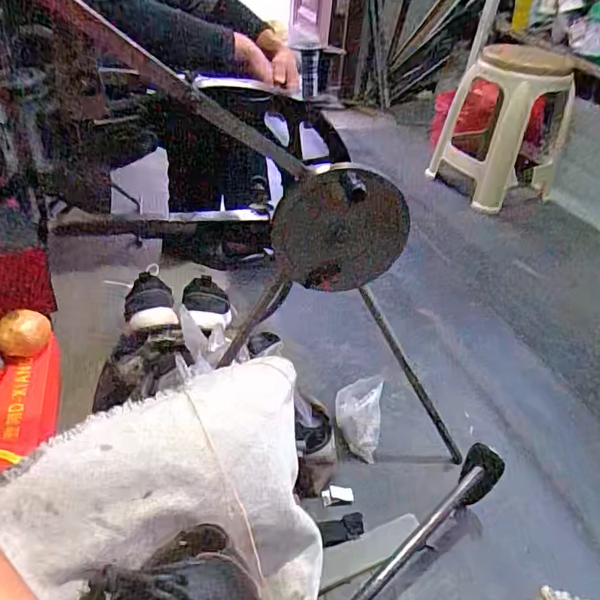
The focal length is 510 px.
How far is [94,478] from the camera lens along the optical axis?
35.2 centimetres

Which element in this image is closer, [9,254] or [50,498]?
[50,498]

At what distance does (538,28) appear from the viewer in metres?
1.472

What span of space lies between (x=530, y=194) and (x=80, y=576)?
1.483 metres

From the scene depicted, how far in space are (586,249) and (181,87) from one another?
1.305m

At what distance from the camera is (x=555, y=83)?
53.14 inches

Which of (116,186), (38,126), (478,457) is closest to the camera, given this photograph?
(38,126)

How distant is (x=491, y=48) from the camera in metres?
1.448

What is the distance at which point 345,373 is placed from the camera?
98.6cm

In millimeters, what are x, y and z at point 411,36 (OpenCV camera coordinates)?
(345, -813, 1584)

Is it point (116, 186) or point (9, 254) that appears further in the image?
point (9, 254)

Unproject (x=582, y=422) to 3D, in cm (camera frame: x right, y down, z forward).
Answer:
(51.3, 22.3, 93.2)

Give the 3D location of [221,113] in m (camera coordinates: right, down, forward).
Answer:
(-0.076, -0.180, 0.495)

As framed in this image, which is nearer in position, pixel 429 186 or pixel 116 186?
pixel 116 186

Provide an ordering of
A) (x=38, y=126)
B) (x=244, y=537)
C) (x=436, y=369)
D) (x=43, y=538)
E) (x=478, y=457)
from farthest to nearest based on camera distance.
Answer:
1. (x=436, y=369)
2. (x=478, y=457)
3. (x=38, y=126)
4. (x=244, y=537)
5. (x=43, y=538)

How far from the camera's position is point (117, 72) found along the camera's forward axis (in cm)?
48.7

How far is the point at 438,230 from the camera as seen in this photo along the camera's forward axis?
1.375 meters

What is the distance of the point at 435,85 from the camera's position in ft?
6.407

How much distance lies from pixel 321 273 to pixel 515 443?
509 mm

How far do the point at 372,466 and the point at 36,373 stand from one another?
534mm

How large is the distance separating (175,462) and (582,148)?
141.6 centimetres

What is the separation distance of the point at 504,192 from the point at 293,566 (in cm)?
130.1

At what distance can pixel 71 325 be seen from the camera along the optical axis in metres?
0.928
